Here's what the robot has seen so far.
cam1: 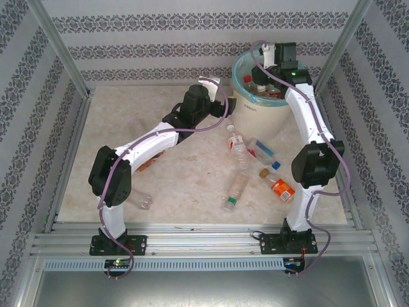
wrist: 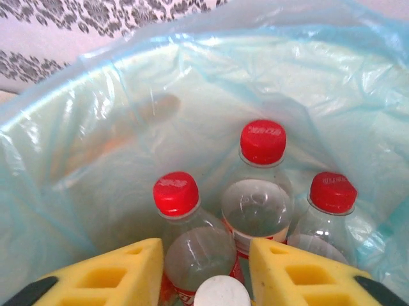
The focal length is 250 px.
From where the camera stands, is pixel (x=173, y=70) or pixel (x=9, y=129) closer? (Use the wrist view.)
Pixel (x=9, y=129) is closer to the camera.
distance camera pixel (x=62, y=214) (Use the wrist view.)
Roughly 12.8 centimetres from the viewpoint.
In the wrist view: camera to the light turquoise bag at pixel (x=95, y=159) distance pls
13.4 centimetres from the camera.
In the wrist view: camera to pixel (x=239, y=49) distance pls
Around 12.3 centimetres.
